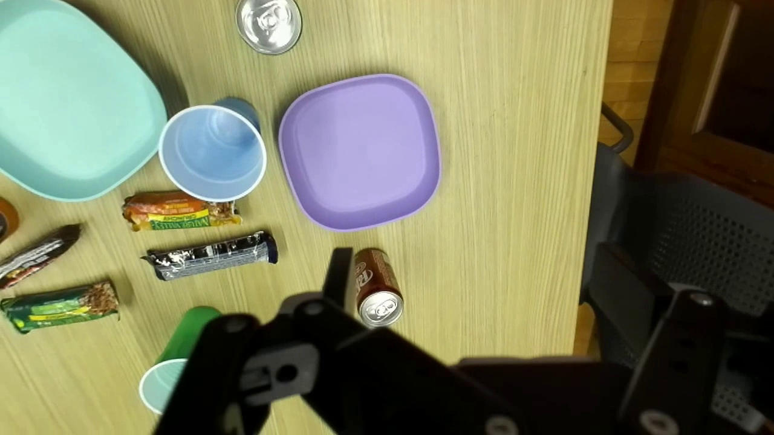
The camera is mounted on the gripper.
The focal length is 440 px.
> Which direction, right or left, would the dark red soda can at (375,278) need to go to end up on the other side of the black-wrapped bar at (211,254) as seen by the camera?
left
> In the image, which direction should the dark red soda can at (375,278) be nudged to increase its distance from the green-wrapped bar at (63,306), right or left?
right
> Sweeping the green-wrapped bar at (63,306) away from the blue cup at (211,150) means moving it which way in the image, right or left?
left
